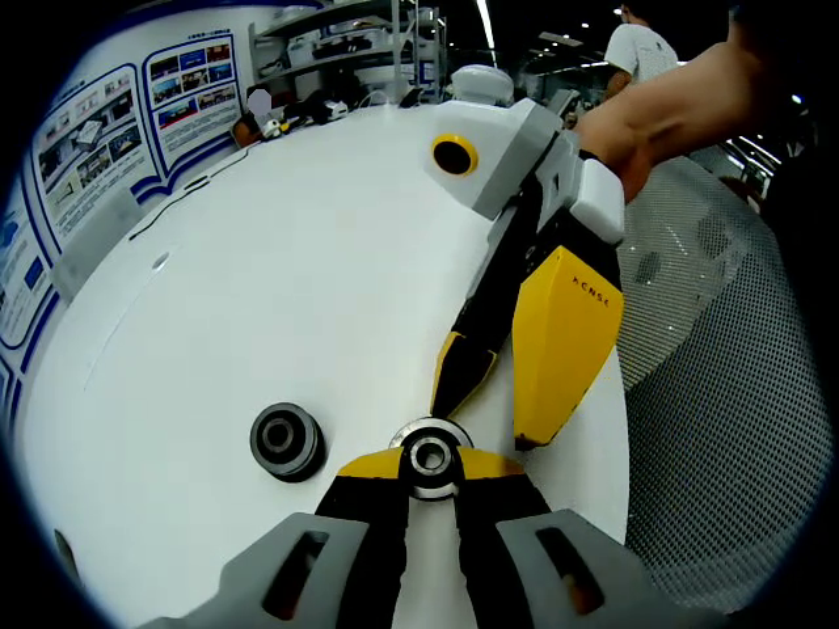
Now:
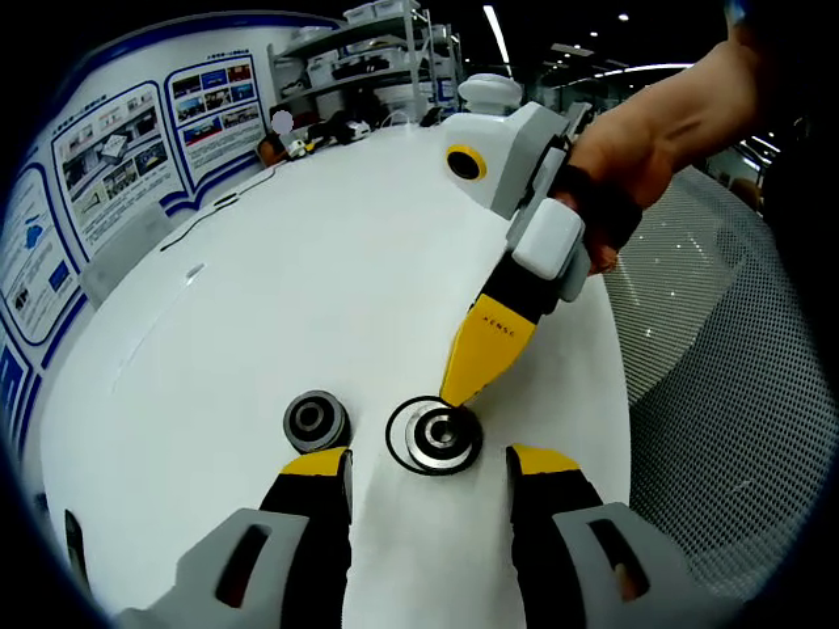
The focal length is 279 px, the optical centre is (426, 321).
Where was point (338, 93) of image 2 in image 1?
[318, 73]
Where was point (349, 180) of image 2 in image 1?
[324, 161]
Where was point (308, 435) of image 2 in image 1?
[277, 457]
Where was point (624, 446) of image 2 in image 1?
[619, 459]
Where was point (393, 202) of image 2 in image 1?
[370, 185]
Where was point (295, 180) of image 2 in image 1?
[269, 162]
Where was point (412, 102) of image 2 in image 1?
[392, 83]
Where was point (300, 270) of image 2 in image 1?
[268, 261]
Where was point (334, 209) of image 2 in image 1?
[307, 192]
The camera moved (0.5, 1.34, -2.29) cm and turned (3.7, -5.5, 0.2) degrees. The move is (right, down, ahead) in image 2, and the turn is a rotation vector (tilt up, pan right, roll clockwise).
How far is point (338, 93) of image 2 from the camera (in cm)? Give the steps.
Match in image 1: (318, 73)
Lens distortion: too large to triangulate
Depth ≈ 215.6 cm
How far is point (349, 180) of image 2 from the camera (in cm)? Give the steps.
Match in image 1: (324, 161)
Lens distortion: too large to triangulate
Depth ≈ 53.5 cm
